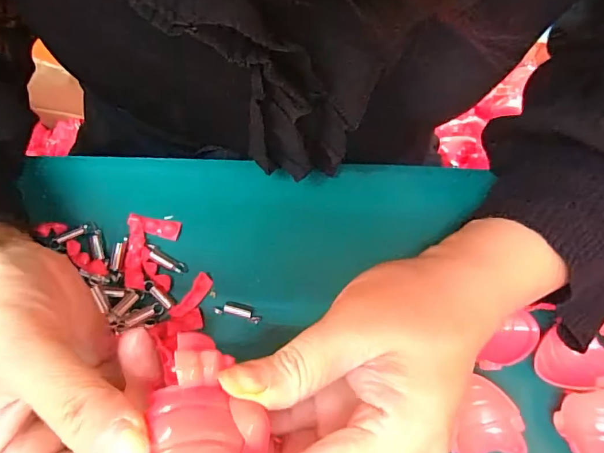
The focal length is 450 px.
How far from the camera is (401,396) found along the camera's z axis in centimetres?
14.9

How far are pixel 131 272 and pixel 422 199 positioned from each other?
0.584 ft

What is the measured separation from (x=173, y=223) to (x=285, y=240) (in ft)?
0.226

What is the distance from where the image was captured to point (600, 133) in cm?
22.3

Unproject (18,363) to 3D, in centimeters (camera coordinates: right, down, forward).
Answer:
(-8.6, 4.1, 13.1)

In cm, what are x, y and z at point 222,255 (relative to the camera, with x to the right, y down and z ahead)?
(-4.8, 1.8, 27.0)

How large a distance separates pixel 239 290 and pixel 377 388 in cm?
12.5

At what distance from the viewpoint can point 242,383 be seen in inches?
5.78

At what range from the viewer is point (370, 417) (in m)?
0.148

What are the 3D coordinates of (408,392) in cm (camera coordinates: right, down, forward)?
(3.5, 5.6, 15.0)

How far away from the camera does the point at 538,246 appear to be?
0.655ft

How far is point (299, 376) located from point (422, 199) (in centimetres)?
15.9

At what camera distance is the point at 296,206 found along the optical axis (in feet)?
0.931

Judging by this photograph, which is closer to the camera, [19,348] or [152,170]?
[19,348]

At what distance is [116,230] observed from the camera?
269 mm

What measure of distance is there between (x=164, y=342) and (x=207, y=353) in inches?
3.92

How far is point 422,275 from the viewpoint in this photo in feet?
0.589

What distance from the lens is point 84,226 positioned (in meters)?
0.265

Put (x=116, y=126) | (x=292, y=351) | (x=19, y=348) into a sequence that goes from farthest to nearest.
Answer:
(x=116, y=126), (x=292, y=351), (x=19, y=348)

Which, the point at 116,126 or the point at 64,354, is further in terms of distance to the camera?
the point at 116,126

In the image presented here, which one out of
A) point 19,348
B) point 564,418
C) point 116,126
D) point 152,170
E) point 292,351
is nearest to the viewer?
point 19,348

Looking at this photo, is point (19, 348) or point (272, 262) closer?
point (19, 348)

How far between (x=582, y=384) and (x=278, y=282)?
174 mm
